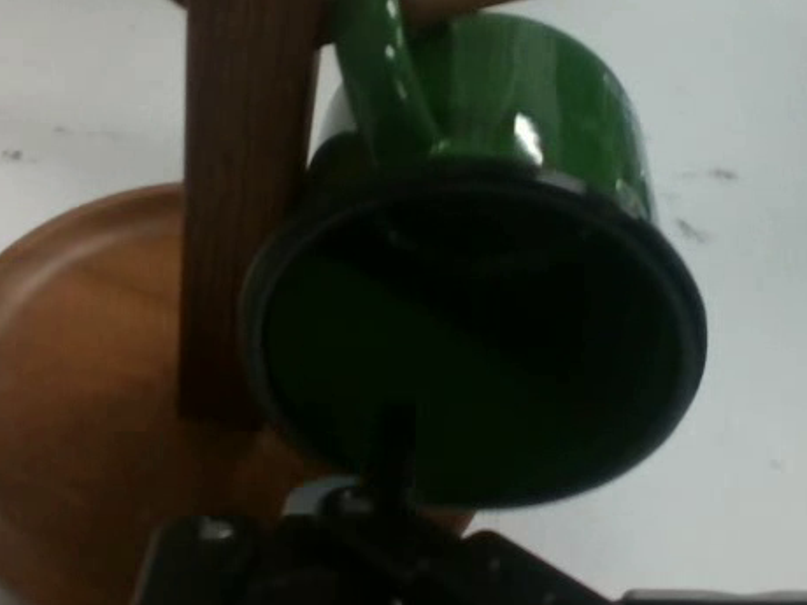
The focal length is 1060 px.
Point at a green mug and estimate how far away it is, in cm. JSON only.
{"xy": [474, 279], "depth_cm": 25.2}
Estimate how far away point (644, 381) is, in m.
0.22
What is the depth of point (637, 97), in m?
0.44
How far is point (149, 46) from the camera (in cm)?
39.4
